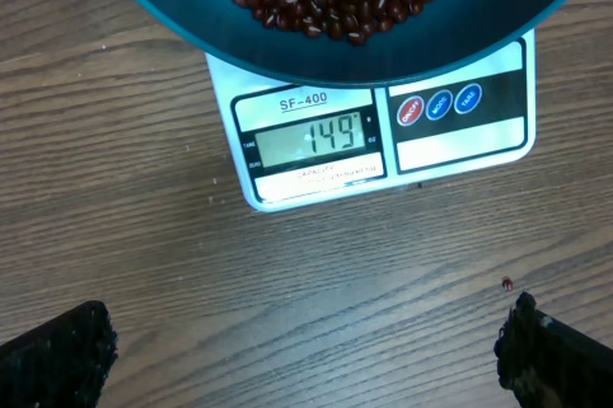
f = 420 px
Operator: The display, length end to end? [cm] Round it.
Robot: 5 cm
